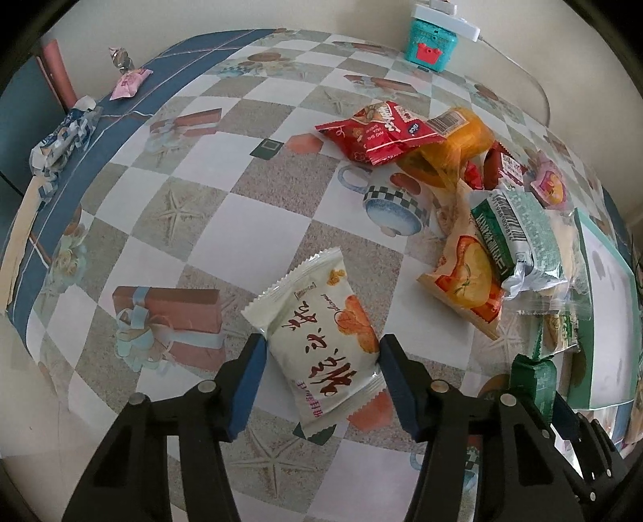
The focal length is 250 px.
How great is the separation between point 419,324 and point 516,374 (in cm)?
8.4

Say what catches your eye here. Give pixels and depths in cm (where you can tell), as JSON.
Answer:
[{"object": "orange bag", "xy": [458, 141], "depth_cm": 16.1}, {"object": "white packet", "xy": [318, 337], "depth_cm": 11.5}, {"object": "checkered tablecloth", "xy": [169, 225], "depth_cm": 15.9}, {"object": "crumpled blue-white wrapper", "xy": [60, 141]}, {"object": "pink candy", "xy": [130, 80]}, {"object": "red foil packet", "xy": [378, 135], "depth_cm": 14.6}]

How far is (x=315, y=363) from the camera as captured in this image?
4.44 inches

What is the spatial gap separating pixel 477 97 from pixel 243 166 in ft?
1.302

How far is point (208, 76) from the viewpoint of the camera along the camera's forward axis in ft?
0.778

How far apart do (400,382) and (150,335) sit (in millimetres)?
152

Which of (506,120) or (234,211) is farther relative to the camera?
(506,120)

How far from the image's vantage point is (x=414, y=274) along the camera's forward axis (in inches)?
6.20

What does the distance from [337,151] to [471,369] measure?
0.197 m

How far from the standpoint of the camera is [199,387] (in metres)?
0.072

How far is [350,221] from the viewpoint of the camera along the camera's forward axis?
0.550 ft

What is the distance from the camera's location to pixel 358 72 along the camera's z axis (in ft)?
0.817

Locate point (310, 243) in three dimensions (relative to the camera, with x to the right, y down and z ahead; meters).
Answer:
(-0.007, -0.021, 0.160)

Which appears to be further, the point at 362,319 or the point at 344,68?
the point at 344,68

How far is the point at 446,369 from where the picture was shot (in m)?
0.138

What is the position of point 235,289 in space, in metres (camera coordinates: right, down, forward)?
(-0.053, 0.009, 0.147)

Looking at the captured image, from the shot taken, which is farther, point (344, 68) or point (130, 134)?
point (344, 68)

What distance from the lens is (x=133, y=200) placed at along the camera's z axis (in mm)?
165
